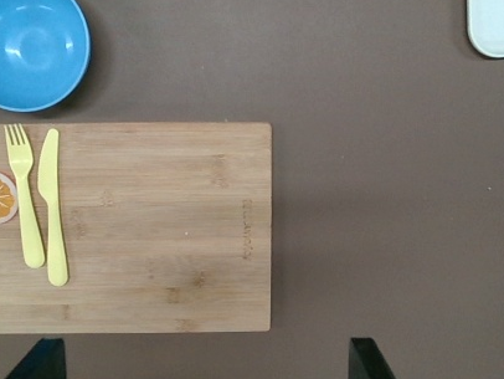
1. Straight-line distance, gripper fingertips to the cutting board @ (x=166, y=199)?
0.372 meters.
